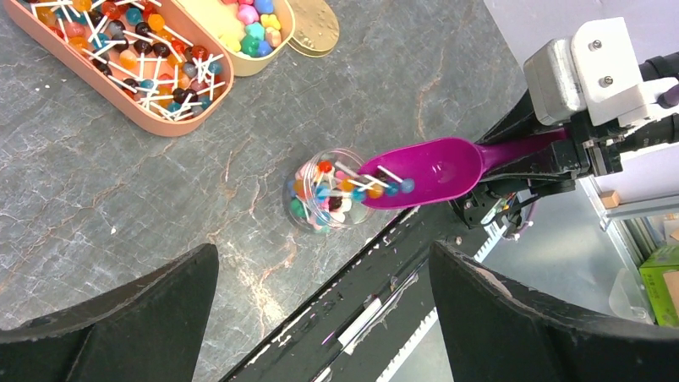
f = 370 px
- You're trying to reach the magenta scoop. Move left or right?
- right
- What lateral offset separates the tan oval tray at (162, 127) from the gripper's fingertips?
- left by 138 millimetres
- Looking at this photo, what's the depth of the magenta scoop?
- 358 millimetres
